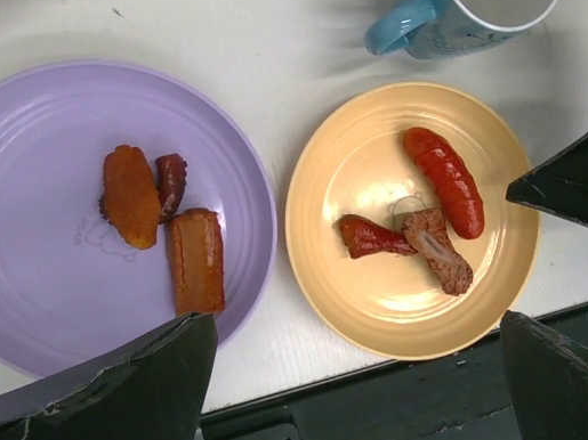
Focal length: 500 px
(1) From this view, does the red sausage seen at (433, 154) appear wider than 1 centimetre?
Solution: Yes.
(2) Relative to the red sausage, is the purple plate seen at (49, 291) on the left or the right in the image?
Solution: Left.
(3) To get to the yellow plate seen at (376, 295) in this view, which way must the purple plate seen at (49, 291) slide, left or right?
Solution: Right.
